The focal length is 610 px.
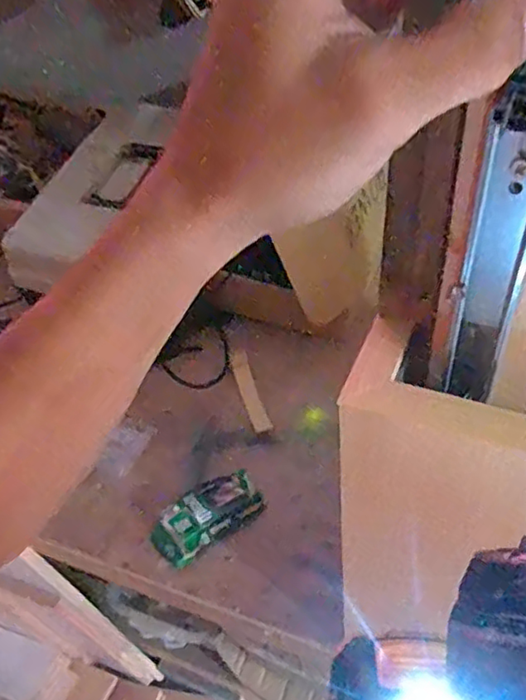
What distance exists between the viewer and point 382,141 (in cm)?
18.4

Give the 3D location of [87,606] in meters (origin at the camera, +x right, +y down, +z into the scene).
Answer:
(-0.348, 0.512, 1.143)

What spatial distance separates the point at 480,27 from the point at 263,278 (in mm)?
615

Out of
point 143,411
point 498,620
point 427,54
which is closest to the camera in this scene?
point 498,620

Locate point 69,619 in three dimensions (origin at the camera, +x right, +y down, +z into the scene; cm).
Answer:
(-38.0, 53.1, 112.9)

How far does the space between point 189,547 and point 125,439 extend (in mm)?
177

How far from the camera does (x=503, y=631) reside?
10.6cm

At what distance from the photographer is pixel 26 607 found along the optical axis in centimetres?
108.4

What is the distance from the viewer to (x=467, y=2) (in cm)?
16.7

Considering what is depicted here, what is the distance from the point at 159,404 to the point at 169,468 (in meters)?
0.08

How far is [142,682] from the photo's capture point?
1168 millimetres

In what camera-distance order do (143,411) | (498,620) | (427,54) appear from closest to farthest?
(498,620) → (427,54) → (143,411)

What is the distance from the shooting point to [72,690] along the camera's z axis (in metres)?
1.12

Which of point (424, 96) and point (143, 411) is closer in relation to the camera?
point (424, 96)

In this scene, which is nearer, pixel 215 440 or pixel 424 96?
pixel 424 96

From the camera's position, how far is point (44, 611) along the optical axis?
1.10 m

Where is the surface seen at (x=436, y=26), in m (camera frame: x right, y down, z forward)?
(0.045, -0.082, 0.171)

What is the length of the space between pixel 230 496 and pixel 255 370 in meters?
0.20

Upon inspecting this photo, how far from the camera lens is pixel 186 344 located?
779mm

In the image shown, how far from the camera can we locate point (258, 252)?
76.0cm

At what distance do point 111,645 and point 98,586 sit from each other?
0.908 ft

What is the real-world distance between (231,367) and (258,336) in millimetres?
53
